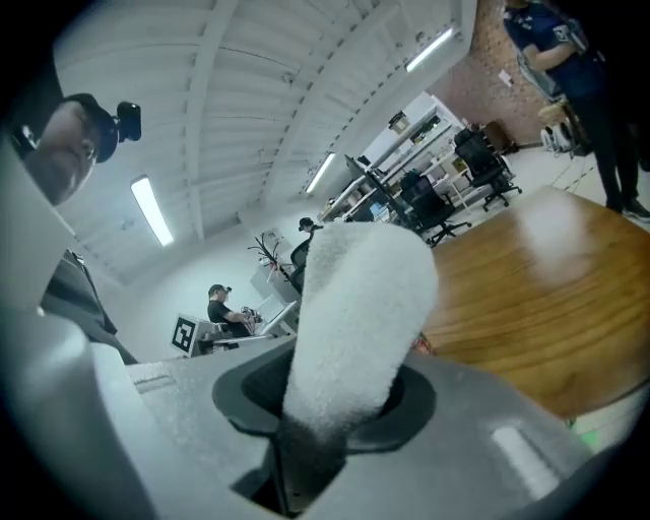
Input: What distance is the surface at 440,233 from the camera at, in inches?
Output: ~74.1 inches
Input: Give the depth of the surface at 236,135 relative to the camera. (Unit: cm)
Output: ~144.8 centimetres
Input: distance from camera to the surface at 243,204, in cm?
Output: ~281.9 centimetres
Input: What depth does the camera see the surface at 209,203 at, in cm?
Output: ~212.3 centimetres
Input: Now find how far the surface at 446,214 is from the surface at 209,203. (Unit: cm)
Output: ~350.1 centimetres
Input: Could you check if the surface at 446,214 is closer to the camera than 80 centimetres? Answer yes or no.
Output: no
